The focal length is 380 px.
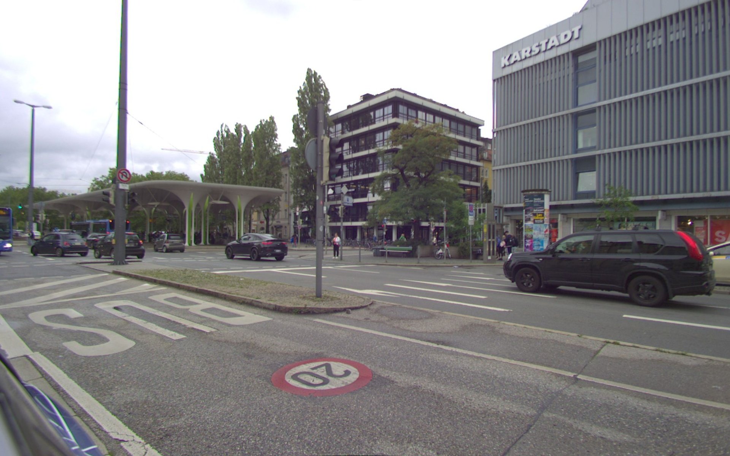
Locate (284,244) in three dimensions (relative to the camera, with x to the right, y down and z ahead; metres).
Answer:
(-4.22, 0.99, 21.41)

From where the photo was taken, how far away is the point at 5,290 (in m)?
9.70

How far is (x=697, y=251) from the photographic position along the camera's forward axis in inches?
304

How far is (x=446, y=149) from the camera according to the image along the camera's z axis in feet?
80.2

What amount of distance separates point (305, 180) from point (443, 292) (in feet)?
171

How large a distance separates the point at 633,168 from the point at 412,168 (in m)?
18.0

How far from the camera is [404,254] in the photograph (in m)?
25.7

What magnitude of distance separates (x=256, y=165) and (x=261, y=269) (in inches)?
2512

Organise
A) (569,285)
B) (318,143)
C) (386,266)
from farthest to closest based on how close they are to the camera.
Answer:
(386,266) > (569,285) > (318,143)

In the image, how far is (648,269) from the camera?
8.22 m

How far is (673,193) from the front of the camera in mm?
28177

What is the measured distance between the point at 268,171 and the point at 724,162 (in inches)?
2574

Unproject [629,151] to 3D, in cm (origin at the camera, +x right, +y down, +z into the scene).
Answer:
(2147, -581, 3015)

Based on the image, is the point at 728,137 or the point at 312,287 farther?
the point at 728,137

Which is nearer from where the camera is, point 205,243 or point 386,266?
point 386,266

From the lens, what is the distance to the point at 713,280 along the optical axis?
7.49m

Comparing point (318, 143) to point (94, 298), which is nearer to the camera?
point (318, 143)

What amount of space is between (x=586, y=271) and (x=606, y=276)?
42 centimetres

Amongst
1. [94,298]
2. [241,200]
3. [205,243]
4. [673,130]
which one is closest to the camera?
[94,298]

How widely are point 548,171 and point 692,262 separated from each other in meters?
30.9

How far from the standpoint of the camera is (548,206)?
21360 millimetres

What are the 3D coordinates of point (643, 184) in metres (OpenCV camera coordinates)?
(22.32, -3.23, 29.75)

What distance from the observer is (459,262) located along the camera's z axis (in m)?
21.4
